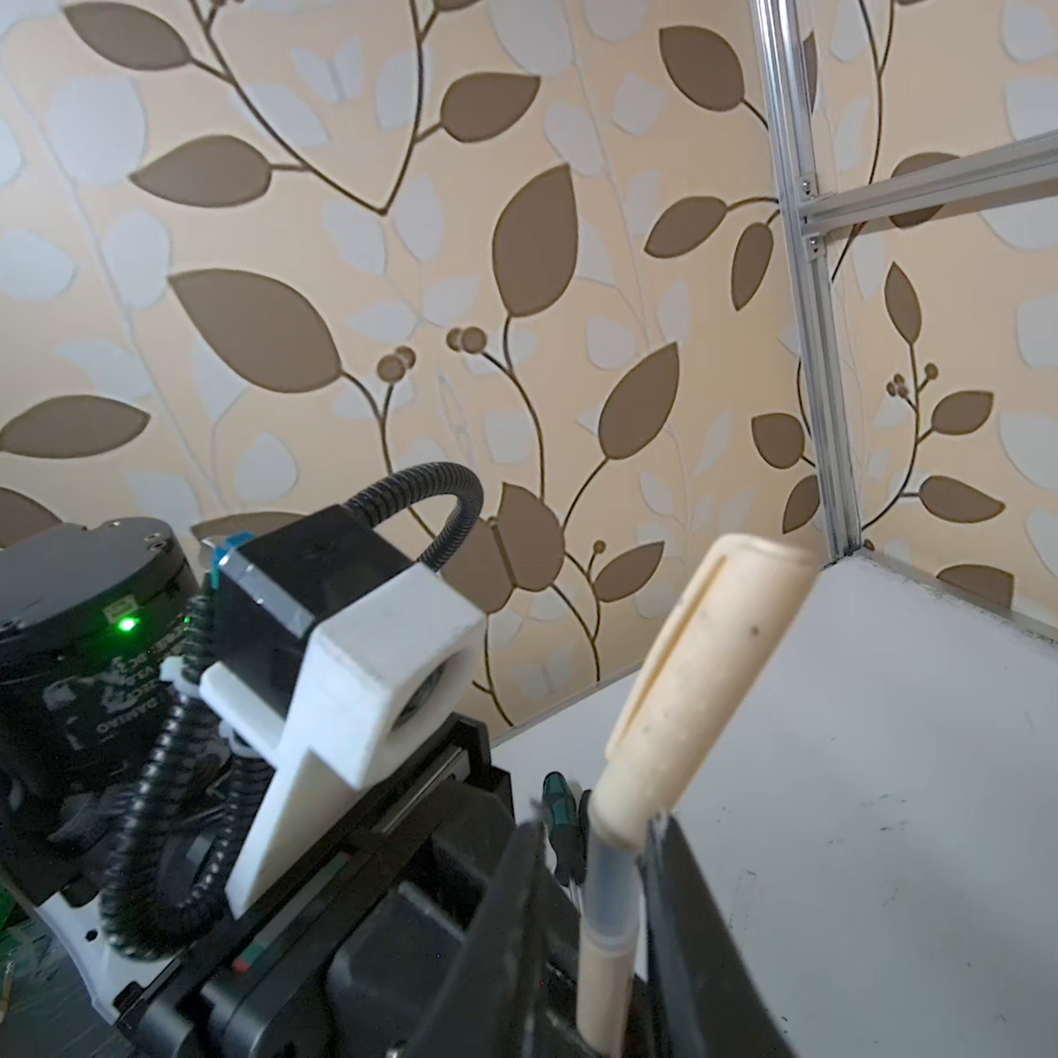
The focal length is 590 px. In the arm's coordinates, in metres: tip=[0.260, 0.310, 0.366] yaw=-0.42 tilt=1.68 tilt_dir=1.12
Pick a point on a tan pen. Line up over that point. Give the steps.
Tan pen: at (753, 582)
Spot straight below the gripper: below the picture
Offset right in the picture ~ 0.034 m
Offset up in the picture ~ 0.003 m
Picture right, in the arm's axes = (cos(yaw), sin(yaw)) = (cos(-0.42), sin(-0.42)) = (0.913, -0.408)
Picture up, in the arm's axes = (-sin(yaw), cos(yaw)) = (0.408, 0.913)
Move = offset right * picture right + offset up * picture up = 0.034 * (0.913, -0.408) + 0.003 * (0.408, 0.913) = (0.032, -0.011) m
Goal = tip + move = (0.260, 0.310) + (0.032, -0.011) = (0.292, 0.299) m
Distance to move = sqrt(0.032**2 + (-0.011)**2) = 0.034 m
Lined up to begin with (within 0.02 m)? 0.034 >= 0.02, so no
